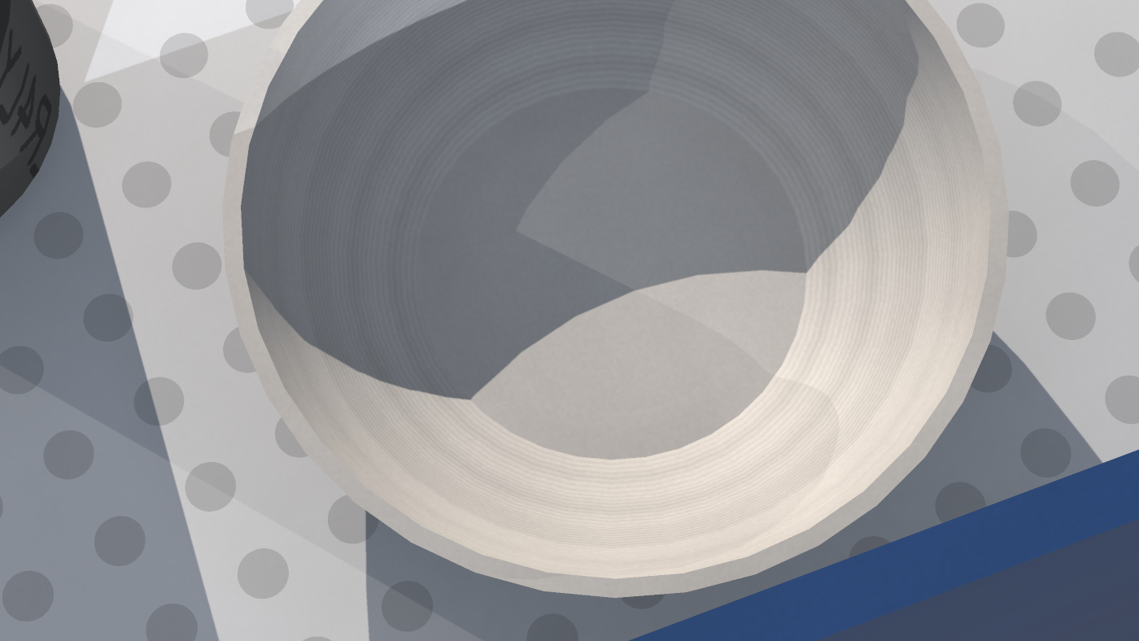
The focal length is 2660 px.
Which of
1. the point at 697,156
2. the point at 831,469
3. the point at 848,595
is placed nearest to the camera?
the point at 848,595

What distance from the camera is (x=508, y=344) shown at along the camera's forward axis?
457 mm

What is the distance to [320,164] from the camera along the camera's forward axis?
17.67 inches

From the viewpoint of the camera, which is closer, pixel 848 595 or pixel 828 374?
pixel 848 595

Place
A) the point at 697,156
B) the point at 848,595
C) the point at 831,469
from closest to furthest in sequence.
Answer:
1. the point at 848,595
2. the point at 831,469
3. the point at 697,156

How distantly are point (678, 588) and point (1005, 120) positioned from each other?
116 millimetres

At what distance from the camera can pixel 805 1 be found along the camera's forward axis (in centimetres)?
45.4

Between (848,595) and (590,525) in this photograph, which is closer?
(848,595)

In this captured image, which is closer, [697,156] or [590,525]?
[590,525]

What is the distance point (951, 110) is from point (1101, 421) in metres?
0.062

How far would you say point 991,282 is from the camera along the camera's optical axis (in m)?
0.425

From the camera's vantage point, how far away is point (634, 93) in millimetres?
470

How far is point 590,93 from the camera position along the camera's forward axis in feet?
1.540

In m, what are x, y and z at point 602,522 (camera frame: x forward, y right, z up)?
(0.437, 0.005, -0.033)

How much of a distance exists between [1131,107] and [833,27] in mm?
60

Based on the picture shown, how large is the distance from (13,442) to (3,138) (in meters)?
0.053

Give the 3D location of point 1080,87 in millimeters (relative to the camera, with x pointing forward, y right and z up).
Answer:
(475, 91, 42)

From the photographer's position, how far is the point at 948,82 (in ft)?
1.435

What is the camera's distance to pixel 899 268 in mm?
448

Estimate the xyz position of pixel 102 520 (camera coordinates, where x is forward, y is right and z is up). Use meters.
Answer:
(0.452, -0.079, -0.034)

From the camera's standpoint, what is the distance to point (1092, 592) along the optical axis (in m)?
0.331

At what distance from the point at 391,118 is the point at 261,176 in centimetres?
3.2
